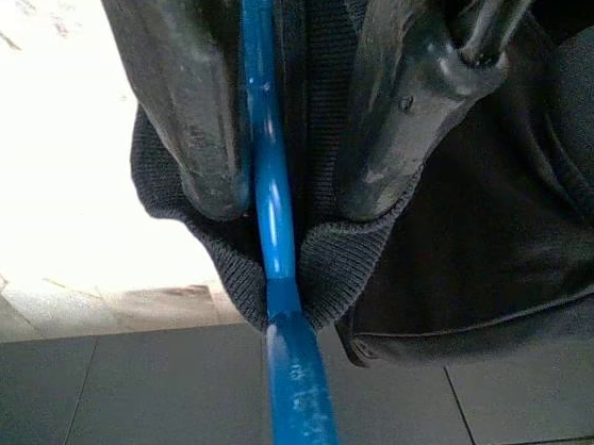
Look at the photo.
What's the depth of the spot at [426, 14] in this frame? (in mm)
54 mm
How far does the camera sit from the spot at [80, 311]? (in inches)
38.1 in
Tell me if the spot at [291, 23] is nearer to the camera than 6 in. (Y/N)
Y
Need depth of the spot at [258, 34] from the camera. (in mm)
99 mm
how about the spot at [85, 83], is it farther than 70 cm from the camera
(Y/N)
Y
